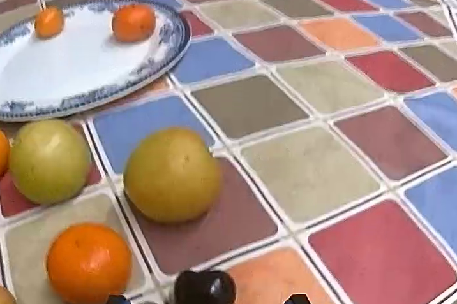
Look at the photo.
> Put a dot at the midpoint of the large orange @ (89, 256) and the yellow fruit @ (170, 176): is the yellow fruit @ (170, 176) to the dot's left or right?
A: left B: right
B
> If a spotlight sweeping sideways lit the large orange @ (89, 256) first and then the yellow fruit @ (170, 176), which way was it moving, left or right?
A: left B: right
B
